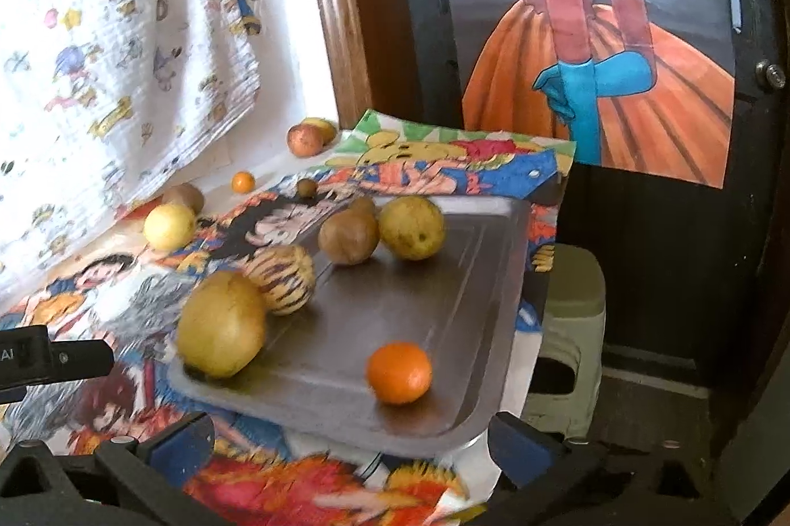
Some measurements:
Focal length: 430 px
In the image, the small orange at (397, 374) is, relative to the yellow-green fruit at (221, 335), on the right.
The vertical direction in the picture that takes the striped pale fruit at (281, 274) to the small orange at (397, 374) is down.
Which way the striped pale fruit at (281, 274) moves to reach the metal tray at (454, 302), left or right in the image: right.
